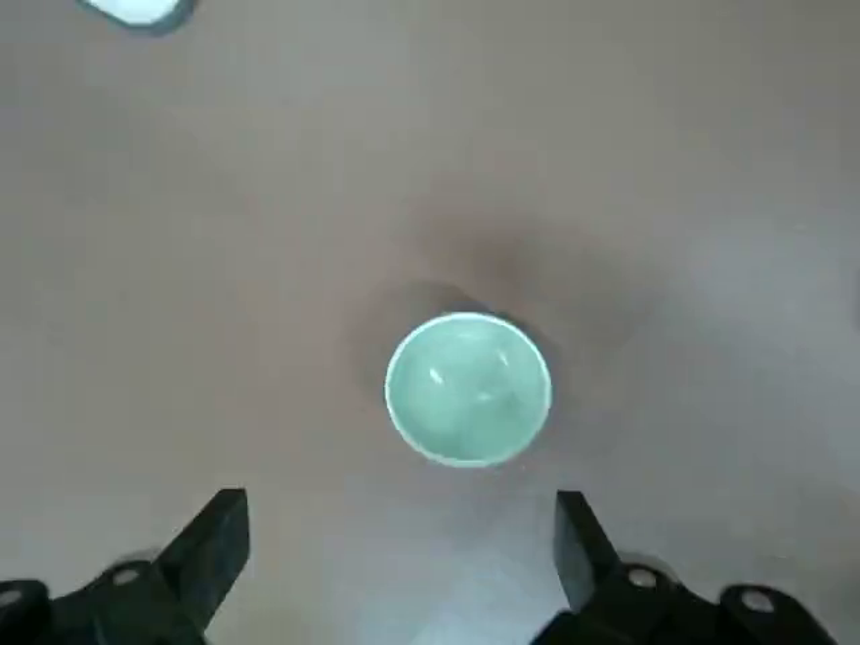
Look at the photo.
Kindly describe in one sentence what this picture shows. The picture shows a pale green bowl on a plain greyish-brown surface, with the two dark jaws of an open gripper at the lower edge and part of a white object at the upper left.
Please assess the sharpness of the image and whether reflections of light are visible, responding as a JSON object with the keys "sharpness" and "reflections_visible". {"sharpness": "somewhat soft", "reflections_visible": true}
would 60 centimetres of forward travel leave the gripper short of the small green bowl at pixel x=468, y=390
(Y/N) N
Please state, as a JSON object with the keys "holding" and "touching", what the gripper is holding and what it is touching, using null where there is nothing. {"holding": null, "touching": null}
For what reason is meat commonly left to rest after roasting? Resting allows the meat to retain more of its juices when it is carved.
